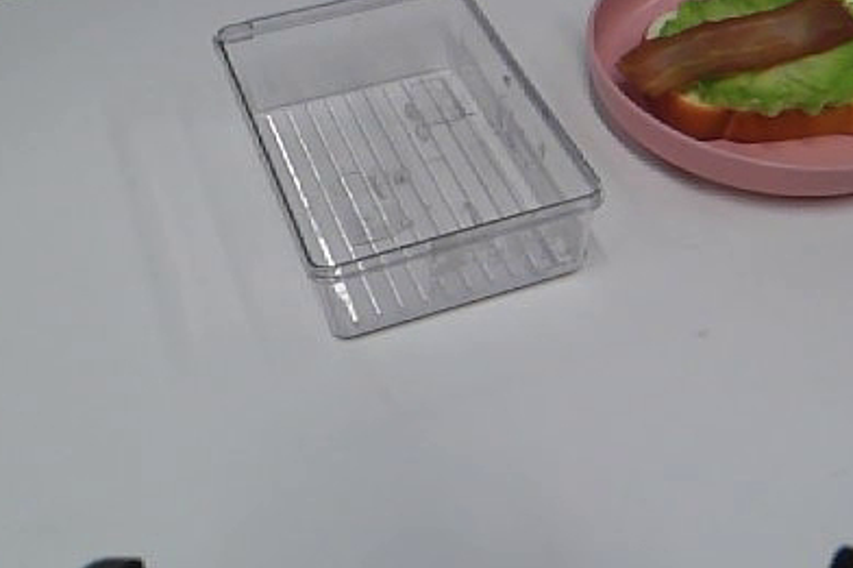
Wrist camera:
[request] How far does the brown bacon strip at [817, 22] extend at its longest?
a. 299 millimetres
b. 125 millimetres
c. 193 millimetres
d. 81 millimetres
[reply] b. 125 millimetres
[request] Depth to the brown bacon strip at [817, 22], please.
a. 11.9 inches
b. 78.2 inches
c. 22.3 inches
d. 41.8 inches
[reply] c. 22.3 inches
